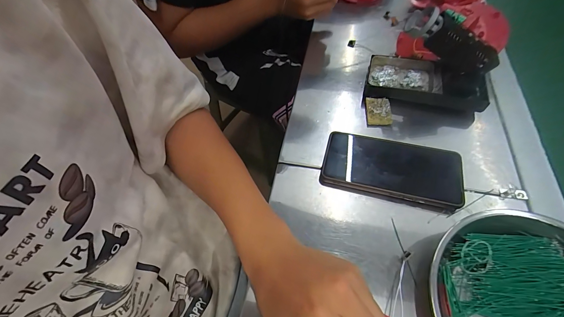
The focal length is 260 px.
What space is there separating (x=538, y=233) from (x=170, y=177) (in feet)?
1.420

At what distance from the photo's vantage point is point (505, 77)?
1.353ft

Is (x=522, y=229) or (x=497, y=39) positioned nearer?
(x=522, y=229)

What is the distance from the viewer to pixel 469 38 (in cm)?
33.3

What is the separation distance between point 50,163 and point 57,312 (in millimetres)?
130

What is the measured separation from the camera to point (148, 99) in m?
0.252

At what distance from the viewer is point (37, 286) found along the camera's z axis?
0.578ft

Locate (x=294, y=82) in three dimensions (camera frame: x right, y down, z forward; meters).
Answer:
(0.032, -0.201, 0.696)

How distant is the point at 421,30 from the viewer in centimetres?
32.6

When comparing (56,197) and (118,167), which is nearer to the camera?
(56,197)

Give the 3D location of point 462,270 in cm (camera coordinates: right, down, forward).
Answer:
(18.2, 11.4, 26.7)

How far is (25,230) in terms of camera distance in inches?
5.98

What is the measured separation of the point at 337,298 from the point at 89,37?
10.06 inches

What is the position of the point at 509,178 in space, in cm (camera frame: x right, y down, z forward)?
(28.4, 2.5, 33.0)

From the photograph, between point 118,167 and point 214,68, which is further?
point 214,68

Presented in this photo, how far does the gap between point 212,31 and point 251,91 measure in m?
0.182

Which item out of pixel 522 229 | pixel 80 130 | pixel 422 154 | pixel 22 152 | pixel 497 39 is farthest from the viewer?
pixel 497 39

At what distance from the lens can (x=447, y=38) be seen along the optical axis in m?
0.337

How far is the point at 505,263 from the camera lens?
10.21 inches

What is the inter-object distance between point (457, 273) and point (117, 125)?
356 millimetres

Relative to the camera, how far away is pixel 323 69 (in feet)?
2.009

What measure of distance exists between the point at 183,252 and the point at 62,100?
0.227 m

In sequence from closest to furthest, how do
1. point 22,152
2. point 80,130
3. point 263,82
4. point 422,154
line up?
point 22,152 → point 80,130 → point 422,154 → point 263,82
